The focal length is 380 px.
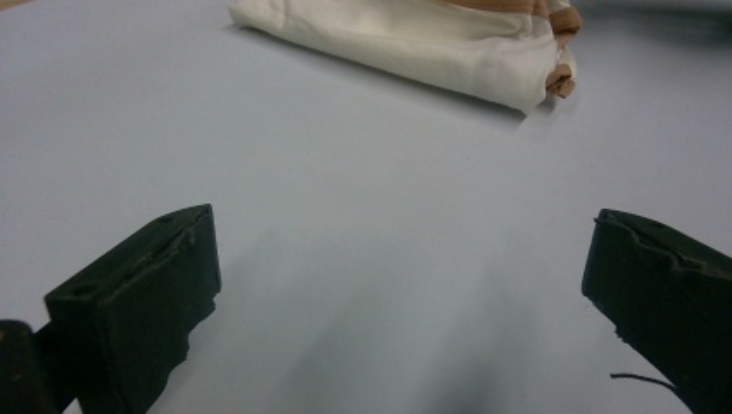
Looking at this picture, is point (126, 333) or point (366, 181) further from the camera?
point (366, 181)

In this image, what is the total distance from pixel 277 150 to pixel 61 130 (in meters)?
0.115

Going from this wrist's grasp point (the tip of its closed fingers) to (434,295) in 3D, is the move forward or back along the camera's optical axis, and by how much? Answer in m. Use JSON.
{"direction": "forward", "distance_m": 0.025}

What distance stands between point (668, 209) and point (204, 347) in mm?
203

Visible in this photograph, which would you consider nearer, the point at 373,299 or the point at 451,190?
the point at 373,299

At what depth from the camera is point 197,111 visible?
0.678 ft

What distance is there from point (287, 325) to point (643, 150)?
7.85 inches

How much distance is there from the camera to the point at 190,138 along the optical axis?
19.1cm

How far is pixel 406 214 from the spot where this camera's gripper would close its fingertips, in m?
0.050

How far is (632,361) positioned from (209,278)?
0.137 metres

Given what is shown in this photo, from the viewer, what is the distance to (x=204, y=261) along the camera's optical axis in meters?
0.082

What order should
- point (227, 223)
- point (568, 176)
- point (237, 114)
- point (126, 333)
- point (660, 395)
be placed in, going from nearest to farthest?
point (126, 333) → point (660, 395) → point (227, 223) → point (568, 176) → point (237, 114)

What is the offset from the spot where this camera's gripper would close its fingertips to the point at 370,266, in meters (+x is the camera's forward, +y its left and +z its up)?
(0.032, 0.008, -0.015)

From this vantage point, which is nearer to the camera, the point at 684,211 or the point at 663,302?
the point at 663,302

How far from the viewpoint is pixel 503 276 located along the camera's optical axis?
144 mm

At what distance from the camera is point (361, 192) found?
17.1cm

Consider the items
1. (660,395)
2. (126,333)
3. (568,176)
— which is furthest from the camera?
(568,176)

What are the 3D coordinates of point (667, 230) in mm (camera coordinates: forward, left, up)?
(75, -61, -5)

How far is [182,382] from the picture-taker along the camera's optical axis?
0.382 ft

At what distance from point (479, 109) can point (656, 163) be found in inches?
3.71

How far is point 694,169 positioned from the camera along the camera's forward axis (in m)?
0.188

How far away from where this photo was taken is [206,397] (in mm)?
114

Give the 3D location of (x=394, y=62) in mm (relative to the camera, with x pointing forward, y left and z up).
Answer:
(227, -17, 88)

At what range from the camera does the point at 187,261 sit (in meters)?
0.076

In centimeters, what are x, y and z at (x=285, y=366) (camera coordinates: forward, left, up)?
(12.0, 2.6, -5.1)

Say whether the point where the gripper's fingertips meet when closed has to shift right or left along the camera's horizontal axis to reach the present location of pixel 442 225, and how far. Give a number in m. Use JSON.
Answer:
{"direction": "right", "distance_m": 0.023}

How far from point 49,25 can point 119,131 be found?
156 mm
